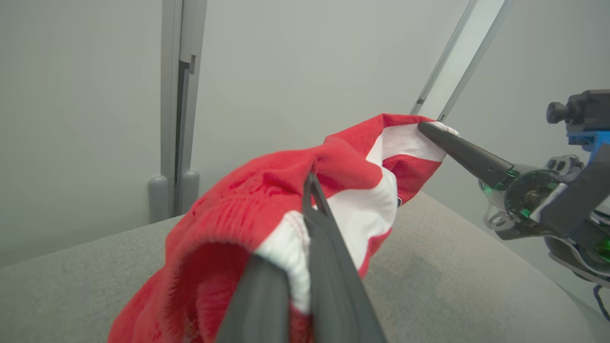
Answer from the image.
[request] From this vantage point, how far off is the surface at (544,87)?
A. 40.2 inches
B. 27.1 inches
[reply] B. 27.1 inches
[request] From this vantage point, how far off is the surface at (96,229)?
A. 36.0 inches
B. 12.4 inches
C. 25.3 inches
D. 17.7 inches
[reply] D. 17.7 inches
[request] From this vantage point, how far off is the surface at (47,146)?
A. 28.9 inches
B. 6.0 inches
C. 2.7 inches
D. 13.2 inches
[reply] D. 13.2 inches
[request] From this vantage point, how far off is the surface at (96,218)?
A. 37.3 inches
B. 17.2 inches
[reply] B. 17.2 inches
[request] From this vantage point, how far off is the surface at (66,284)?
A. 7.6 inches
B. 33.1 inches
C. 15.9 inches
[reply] A. 7.6 inches
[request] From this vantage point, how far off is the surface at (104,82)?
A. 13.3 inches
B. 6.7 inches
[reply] A. 13.3 inches
